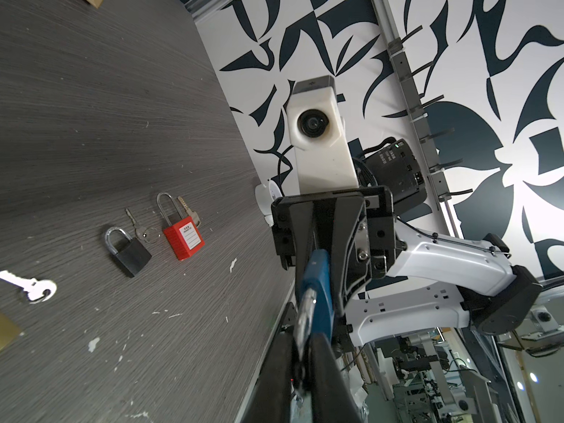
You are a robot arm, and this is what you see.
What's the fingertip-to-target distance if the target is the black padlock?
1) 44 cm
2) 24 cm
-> 2
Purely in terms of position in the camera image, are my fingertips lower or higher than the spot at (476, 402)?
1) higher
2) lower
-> 1
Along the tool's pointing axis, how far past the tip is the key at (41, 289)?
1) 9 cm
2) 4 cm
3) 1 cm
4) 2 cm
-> 1
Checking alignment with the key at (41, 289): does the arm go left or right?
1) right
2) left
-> 2
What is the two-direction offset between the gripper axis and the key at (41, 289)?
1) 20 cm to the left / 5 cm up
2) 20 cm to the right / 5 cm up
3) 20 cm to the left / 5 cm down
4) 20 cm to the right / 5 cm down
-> 3
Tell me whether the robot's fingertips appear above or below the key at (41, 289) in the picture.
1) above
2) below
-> 2
